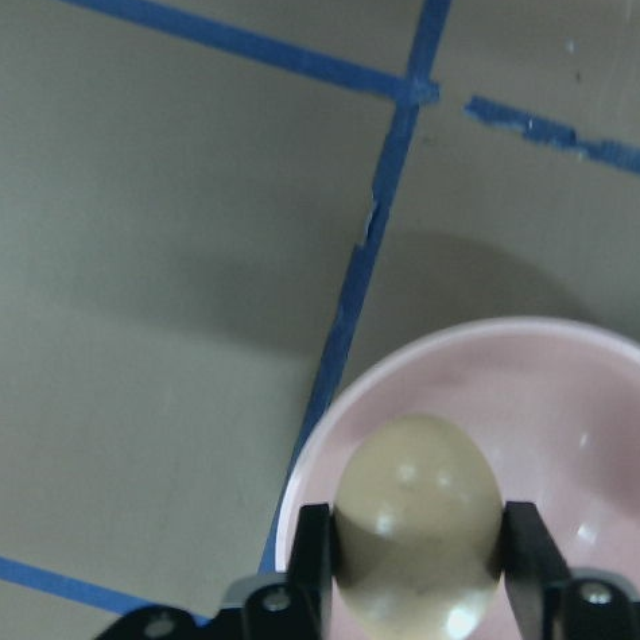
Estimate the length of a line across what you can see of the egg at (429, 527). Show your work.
Real span ~ 3.9 cm
Endpoints: (336, 527), (499, 527)
Span in the image = 499 - 336 = 163 px
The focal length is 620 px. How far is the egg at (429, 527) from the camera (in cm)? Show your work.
Distance = focal length * real span / span in the image = 620 * 3.9 / 163 = 14.8 cm
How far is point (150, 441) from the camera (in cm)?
26.6
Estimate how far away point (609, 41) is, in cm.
24.9
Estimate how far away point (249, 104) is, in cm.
25.2
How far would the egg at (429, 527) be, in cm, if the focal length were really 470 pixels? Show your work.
Distance = focal length * real span / span in the image = 470 * 3.9 / 163 = 11.2 cm
